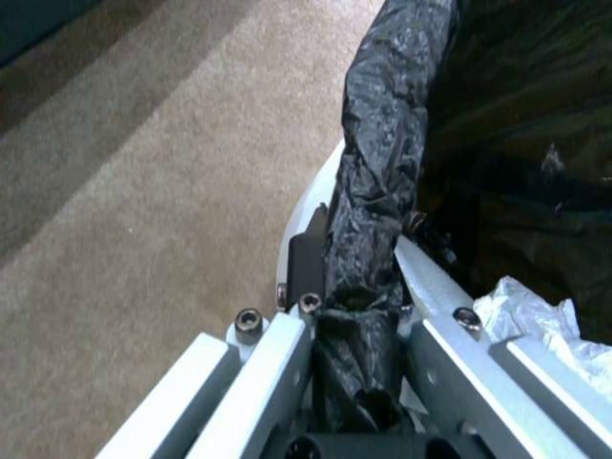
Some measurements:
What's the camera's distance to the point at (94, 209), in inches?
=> That's 17.3 inches.
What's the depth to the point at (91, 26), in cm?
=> It's 53.7 centimetres away.
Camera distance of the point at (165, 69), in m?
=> About 0.546 metres.
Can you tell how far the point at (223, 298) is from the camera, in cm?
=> It's roughly 44.2 centimetres from the lens.
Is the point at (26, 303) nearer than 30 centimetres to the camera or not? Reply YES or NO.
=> NO.
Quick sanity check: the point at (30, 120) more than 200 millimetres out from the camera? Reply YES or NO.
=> YES.
